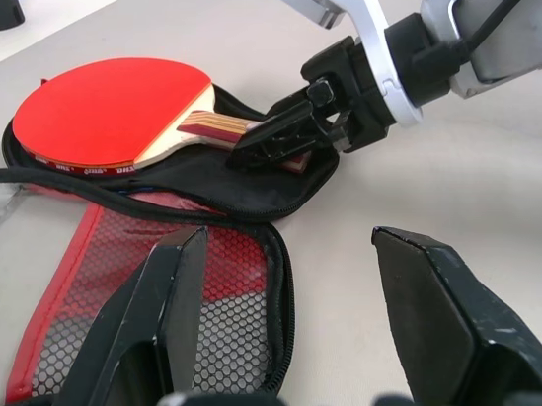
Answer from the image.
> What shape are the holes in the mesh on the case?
Roughly hexagonal, like a honeycomb.
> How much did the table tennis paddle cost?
I can't tell the paddle's price from the photo.
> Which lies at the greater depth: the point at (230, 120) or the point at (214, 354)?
point at (230, 120)
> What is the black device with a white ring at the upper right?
It is a robot arm's gripper.
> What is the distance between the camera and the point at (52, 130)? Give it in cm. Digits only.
28.0
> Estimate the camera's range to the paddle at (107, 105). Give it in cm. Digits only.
30.4
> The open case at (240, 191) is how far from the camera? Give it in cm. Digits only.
24.6
